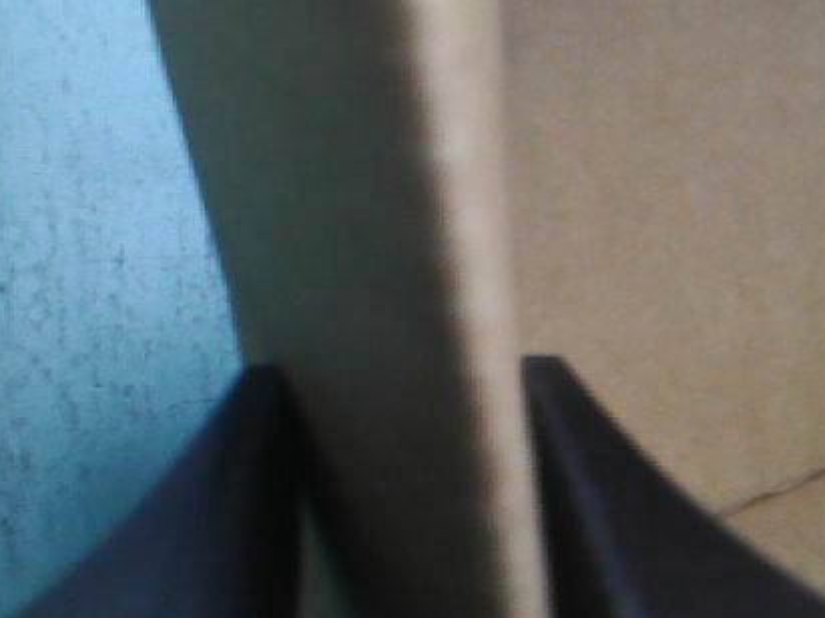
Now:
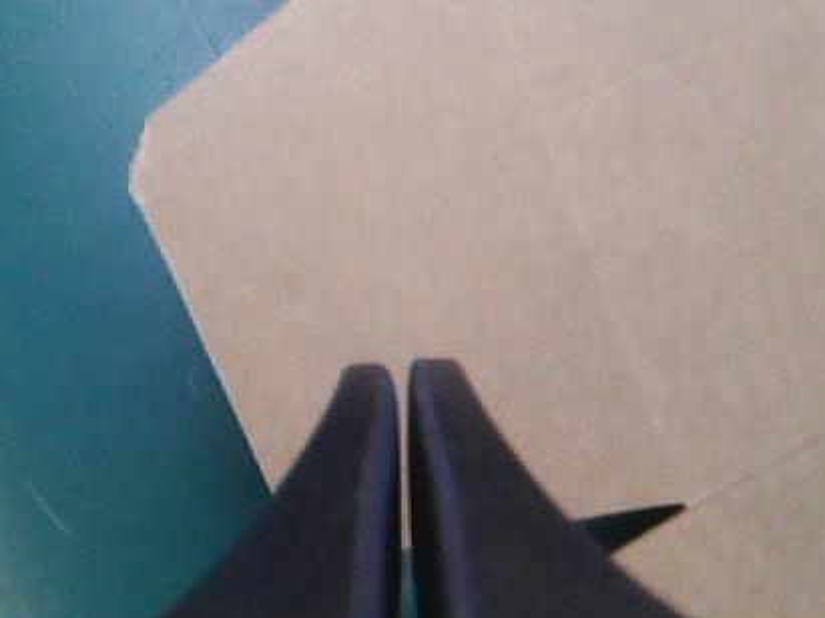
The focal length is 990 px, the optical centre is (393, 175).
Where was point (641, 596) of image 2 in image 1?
on the gripper
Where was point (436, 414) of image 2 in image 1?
on the gripper
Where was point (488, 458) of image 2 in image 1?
on the gripper
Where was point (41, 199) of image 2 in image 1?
out of view
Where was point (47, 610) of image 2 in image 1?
out of view
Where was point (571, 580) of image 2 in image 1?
on the gripper
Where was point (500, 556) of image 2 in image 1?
on the gripper
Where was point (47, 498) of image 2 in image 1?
out of view
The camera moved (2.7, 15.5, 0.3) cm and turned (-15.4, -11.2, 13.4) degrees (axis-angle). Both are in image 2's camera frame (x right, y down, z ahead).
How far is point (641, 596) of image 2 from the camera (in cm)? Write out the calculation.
In image 1: it moves with the camera, so can't triangulate
Estimated depth ≈ 7.1 cm
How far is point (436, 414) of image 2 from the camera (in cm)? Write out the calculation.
In image 1: it moves with the camera, so can't triangulate
Estimated depth ≈ 10.0 cm
